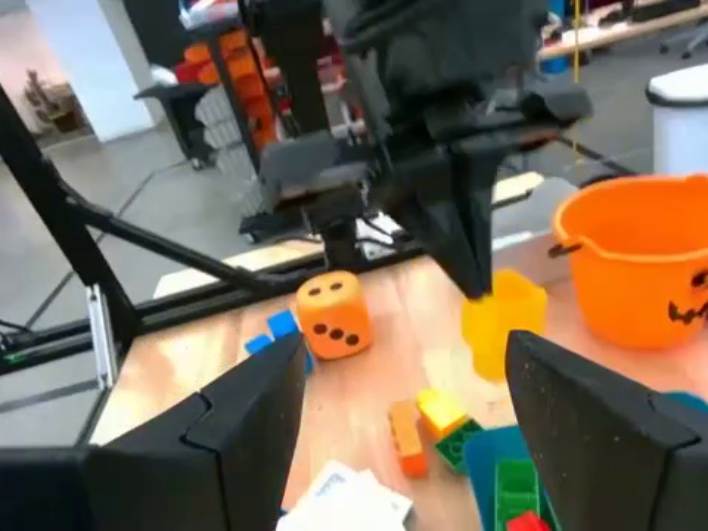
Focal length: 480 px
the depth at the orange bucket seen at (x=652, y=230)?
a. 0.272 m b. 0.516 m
b
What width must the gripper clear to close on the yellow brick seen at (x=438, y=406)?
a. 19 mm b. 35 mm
b
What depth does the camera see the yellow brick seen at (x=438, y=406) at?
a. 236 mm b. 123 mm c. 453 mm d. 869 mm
c
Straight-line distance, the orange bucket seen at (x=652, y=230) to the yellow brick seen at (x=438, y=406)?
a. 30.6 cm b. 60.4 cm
a
